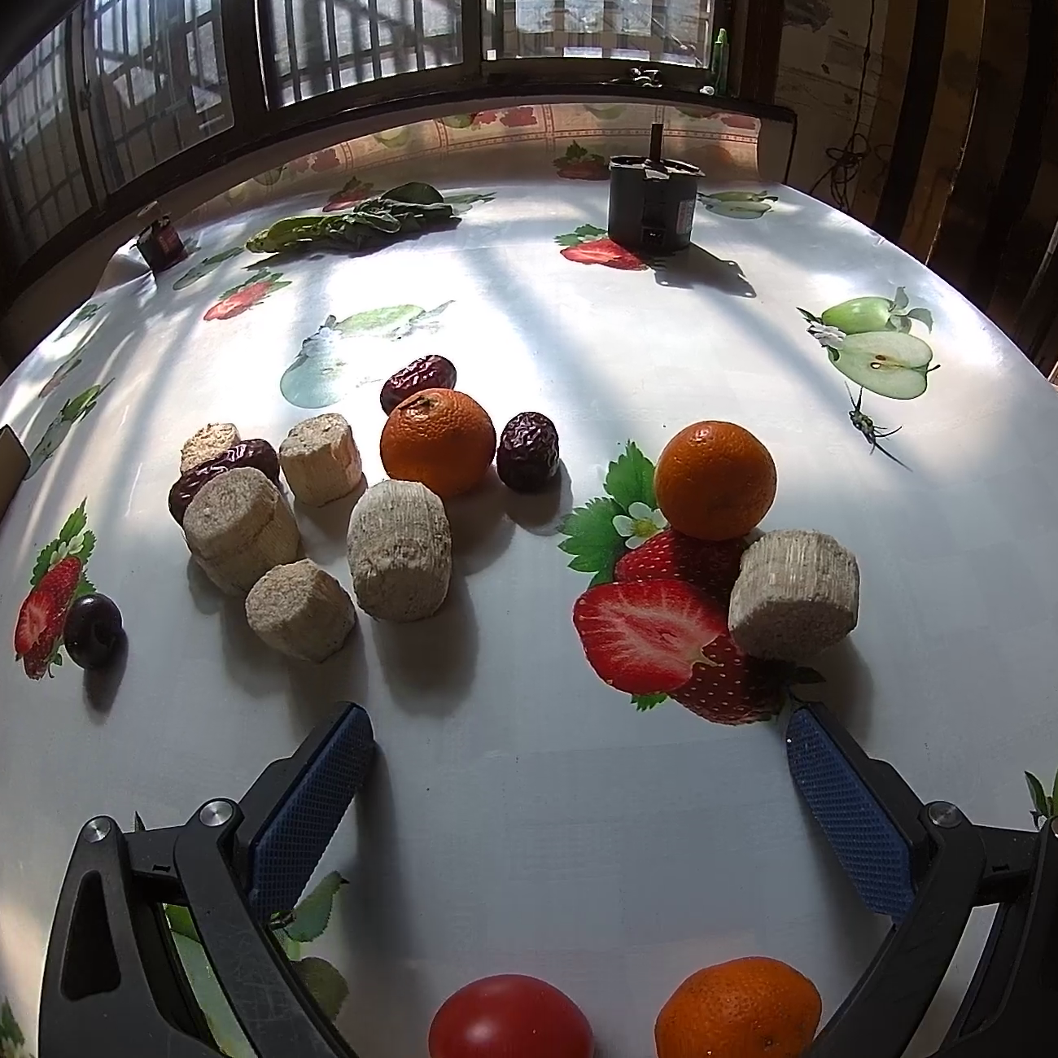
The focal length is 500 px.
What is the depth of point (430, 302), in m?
0.229
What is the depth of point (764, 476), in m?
0.127
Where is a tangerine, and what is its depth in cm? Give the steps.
Pixel: (714, 475)
Edges: (653, 480), (776, 480)
Apparent size = 776 − 653 = 123 px
Real size ≈ 3.4 cm
Depth = focal length × real size ÷ apparent size = 500 × 3.4 ÷ 123 = 13.8 cm
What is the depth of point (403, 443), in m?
0.133
